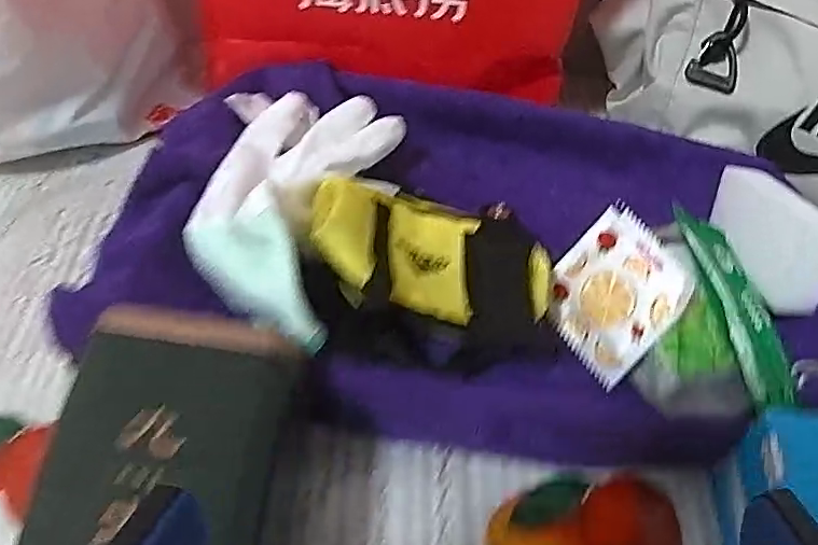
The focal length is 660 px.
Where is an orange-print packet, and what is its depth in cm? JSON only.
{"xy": [620, 297], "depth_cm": 30.4}
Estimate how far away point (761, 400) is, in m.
0.264
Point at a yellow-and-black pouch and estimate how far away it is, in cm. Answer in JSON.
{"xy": [420, 260], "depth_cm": 29.3}
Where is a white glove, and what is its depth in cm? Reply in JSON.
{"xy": [313, 152], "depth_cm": 32.1}
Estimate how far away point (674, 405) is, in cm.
27.0
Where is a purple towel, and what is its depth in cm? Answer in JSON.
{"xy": [485, 173], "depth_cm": 38.6}
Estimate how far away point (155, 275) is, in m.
0.263
